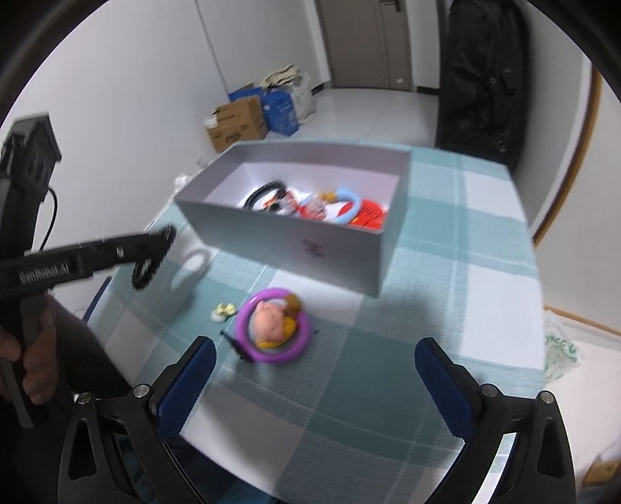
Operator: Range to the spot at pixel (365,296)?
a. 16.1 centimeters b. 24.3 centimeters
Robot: a. 16.1 centimeters
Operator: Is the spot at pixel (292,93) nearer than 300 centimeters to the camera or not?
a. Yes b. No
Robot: a. Yes
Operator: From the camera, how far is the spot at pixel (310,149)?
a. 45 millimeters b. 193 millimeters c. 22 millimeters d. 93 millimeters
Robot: b. 193 millimeters
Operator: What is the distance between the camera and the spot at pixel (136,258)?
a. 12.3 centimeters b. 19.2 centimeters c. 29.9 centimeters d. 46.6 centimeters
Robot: a. 12.3 centimeters
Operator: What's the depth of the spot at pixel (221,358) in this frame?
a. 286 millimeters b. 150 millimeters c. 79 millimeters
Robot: b. 150 millimeters
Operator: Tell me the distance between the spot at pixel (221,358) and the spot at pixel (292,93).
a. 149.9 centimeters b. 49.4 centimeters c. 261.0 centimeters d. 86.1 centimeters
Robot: a. 149.9 centimeters
